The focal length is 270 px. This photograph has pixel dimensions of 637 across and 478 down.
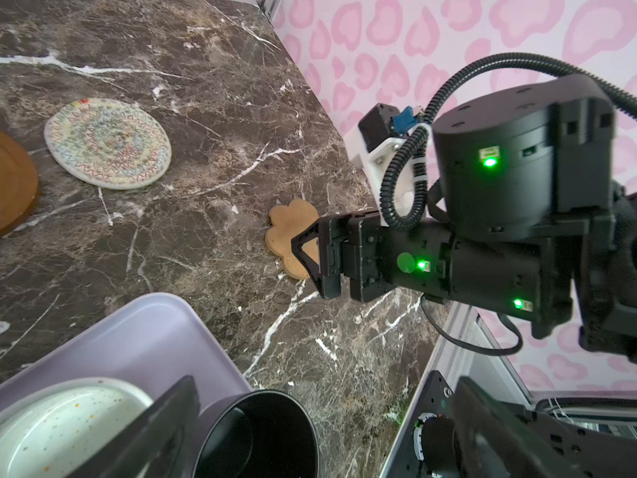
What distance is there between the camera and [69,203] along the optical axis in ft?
0.839

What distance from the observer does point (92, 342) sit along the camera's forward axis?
0.227 metres

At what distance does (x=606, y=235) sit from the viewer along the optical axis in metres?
0.117

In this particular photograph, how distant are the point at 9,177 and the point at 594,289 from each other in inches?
16.20

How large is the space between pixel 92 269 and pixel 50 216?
0.057m

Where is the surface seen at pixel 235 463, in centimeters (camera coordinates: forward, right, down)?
(24.6, -7.5, 19.2)

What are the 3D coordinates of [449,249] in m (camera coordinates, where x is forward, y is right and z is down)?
(0.176, 0.087, 0.006)

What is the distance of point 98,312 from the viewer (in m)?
0.240

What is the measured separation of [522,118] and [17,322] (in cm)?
35.2

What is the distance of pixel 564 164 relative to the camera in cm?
11.6

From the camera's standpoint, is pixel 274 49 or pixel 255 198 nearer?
pixel 255 198

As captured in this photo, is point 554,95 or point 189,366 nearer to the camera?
point 554,95

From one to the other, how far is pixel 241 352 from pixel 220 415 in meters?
0.119

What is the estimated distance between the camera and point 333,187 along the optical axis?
47.4 cm

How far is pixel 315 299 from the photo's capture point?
0.370 meters

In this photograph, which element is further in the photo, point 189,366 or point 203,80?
point 203,80

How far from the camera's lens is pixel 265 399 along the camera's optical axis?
0.692 feet

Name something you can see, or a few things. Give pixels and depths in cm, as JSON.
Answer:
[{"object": "speckled cup", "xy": [59, 426], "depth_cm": 20.2}]
